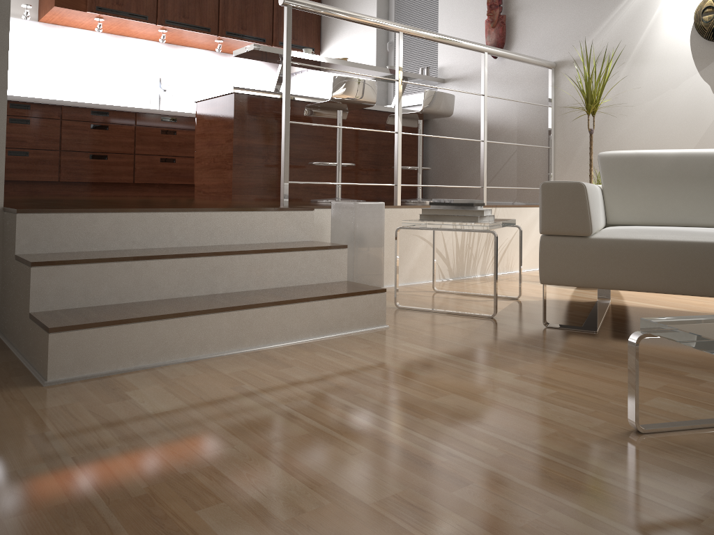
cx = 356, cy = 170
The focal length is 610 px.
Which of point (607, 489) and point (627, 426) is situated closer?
point (607, 489)

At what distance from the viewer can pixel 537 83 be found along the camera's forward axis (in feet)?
15.0

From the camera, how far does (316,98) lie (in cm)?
465

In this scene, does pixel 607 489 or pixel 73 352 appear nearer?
pixel 607 489

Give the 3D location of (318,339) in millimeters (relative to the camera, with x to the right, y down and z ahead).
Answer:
(-135, 602, 2166)

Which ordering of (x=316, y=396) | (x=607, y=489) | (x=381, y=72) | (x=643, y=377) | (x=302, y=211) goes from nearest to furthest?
(x=607, y=489) < (x=316, y=396) < (x=643, y=377) < (x=302, y=211) < (x=381, y=72)

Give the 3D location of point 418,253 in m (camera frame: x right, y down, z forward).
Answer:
(0.35, 0.48, 3.54)

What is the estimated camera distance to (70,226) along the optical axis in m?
2.13

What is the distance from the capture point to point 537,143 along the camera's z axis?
14.9ft

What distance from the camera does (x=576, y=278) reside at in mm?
2243

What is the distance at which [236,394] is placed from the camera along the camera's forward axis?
5.15 ft

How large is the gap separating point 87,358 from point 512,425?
1140 millimetres

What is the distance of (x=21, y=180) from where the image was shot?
491 centimetres

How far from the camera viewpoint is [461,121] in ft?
16.9

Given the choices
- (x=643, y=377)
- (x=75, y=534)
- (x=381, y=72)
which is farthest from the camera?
(x=381, y=72)

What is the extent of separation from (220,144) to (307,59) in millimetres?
878

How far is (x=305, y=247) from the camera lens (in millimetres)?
2449

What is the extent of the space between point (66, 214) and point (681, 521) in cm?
195

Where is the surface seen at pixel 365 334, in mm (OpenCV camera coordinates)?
(30, 608, 2251)

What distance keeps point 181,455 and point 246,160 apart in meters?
3.17

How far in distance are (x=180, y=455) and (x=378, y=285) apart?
178 cm

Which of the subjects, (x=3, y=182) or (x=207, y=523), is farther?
(x=3, y=182)

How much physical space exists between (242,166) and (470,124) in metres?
1.95
